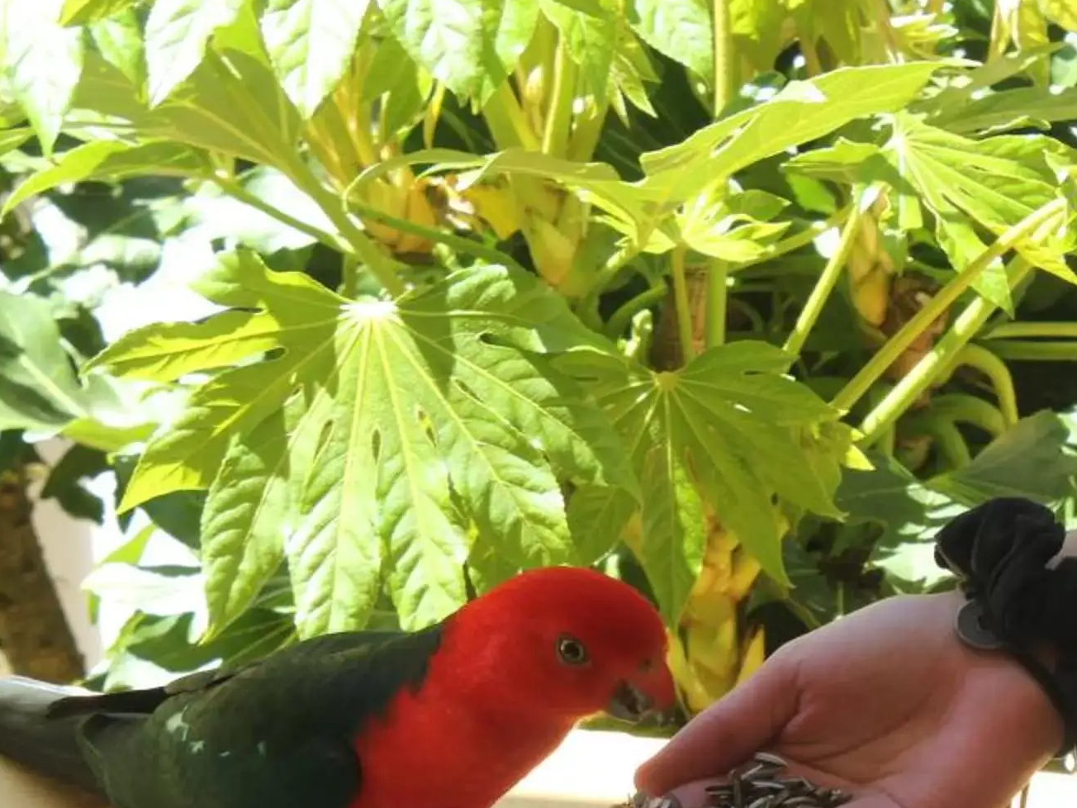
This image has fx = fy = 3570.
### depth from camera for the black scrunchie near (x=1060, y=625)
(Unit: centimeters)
115.4 centimeters

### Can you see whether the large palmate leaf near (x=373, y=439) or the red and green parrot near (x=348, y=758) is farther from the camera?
the large palmate leaf

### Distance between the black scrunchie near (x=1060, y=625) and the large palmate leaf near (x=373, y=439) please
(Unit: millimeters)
373 millimeters

